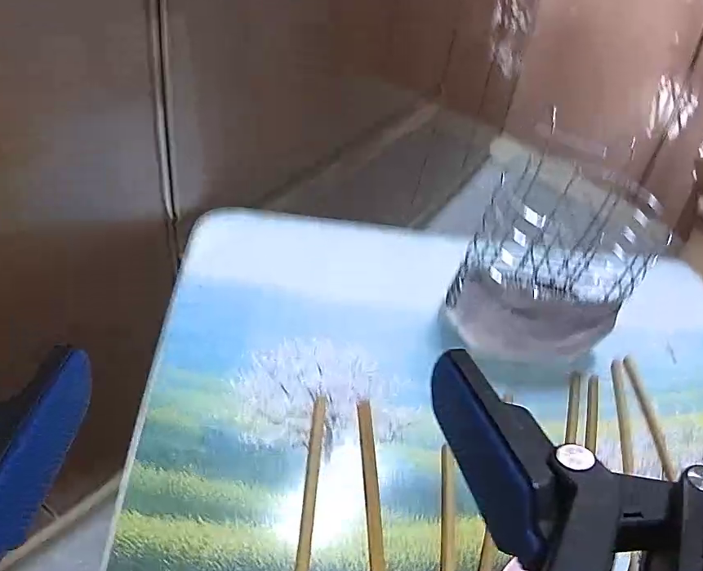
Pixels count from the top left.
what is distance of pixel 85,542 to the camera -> 0.548m
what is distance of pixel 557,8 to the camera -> 1.073m
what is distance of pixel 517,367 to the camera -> 0.391m
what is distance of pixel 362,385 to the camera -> 0.356m
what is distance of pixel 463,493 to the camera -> 0.313m
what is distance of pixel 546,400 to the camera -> 0.373m
